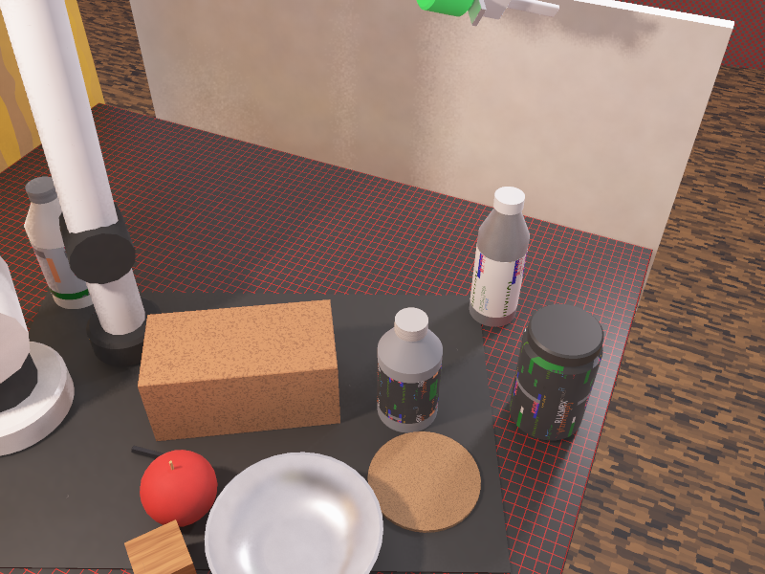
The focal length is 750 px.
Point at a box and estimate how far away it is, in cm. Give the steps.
Location: (239, 369)
Edges: (139, 379), (335, 362)
Size in the image = √((335 - 139)² + (379 - 362)²) = 197 px
True size ≈ 17.6 cm
Distance from the camera = focal length × true size / size in the image = 750 × 17.6 / 197 = 67.0 cm
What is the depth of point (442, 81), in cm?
107.8
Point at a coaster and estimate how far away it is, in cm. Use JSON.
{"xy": [425, 481], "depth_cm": 69.4}
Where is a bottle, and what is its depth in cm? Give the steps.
Location: (500, 260)
Edges: (476, 253), (525, 260)
Size in the image = √((525 - 476)² + (260 - 253)²) = 49 px
True size ≈ 5.1 cm
Distance from the camera = focal length × true size / size in the image = 750 × 5.1 / 49 = 78.1 cm
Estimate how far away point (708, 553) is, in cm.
162.7
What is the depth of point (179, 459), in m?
0.645
